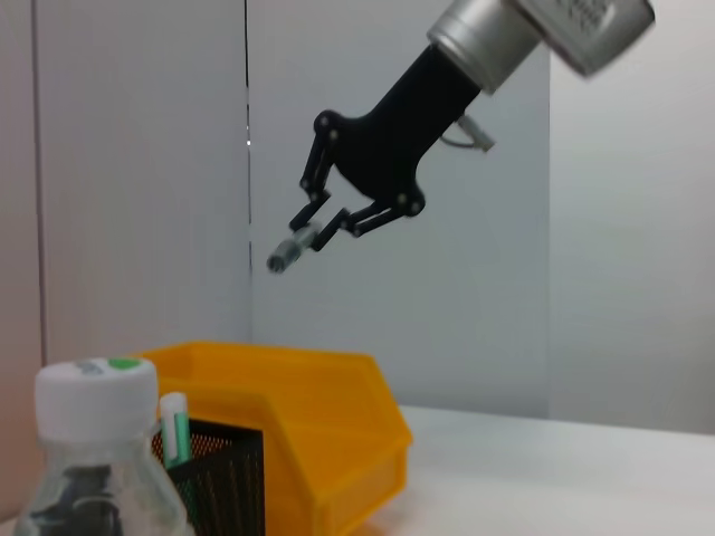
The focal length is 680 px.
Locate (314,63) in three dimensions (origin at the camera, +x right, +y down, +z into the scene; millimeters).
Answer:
(-47, -271, 892)

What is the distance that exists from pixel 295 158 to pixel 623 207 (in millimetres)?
1854

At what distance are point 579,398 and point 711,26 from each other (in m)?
1.367

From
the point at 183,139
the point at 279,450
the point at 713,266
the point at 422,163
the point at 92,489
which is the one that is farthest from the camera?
the point at 713,266

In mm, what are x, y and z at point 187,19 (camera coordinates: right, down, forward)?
(-182, -281, 768)

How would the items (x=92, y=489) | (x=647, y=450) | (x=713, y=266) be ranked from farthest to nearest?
1. (x=713, y=266)
2. (x=647, y=450)
3. (x=92, y=489)

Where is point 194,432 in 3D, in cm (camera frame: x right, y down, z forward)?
(-8.9, 9.3, 39.1)

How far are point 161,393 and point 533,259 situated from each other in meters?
0.526

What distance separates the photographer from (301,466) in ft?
1.307

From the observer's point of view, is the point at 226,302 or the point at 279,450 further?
the point at 226,302

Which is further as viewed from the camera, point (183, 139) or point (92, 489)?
point (183, 139)

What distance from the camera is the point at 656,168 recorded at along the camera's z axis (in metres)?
2.399

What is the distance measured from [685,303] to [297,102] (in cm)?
193.6

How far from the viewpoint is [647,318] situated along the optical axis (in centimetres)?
241.1

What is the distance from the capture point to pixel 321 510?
1.305 ft

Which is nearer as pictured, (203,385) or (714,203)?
(203,385)

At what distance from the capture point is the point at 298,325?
3.025 ft

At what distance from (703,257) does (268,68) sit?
6.414 feet

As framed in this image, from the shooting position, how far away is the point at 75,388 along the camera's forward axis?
178 millimetres

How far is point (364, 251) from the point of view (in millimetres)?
890

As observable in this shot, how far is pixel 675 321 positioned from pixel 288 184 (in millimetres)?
1918

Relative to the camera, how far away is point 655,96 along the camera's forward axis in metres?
2.398

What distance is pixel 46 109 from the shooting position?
564 mm
